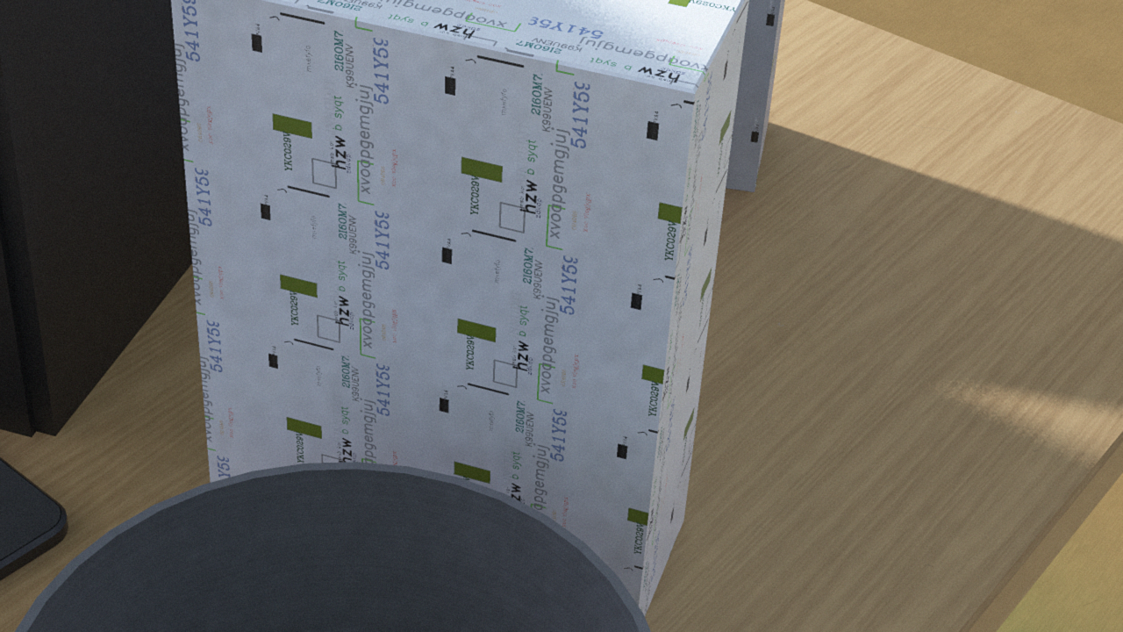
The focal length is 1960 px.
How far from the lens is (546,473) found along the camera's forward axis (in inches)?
23.91

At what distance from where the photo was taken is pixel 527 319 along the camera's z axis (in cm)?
57.3

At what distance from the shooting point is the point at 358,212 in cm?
57.0

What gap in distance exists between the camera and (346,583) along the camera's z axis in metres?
0.59

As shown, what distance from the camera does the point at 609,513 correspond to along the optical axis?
1.997ft

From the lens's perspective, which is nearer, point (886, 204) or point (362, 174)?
point (362, 174)

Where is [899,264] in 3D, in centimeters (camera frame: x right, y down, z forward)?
(14.0, -2.1, 81.1)

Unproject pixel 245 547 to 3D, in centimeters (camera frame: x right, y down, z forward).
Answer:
(-9.2, 6.7, 56.7)

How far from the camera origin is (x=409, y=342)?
0.59 m

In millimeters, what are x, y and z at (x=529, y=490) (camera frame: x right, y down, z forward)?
(-10, 55, 614)

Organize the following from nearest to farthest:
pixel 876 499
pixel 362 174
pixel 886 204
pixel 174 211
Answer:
pixel 362 174 → pixel 876 499 → pixel 174 211 → pixel 886 204

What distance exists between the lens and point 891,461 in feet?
2.35

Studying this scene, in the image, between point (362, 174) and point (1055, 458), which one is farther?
point (1055, 458)

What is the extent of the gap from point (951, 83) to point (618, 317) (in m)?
0.42

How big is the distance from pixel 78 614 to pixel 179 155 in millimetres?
263

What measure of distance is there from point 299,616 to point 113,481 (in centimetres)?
12.7

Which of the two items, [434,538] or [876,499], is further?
[876,499]

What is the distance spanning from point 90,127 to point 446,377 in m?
0.17

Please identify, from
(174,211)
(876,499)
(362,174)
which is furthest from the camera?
(174,211)

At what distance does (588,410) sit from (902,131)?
358 mm

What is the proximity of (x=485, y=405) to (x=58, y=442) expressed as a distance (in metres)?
0.19

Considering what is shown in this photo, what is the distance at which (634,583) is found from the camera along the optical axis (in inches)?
24.53

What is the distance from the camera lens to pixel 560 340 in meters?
0.57
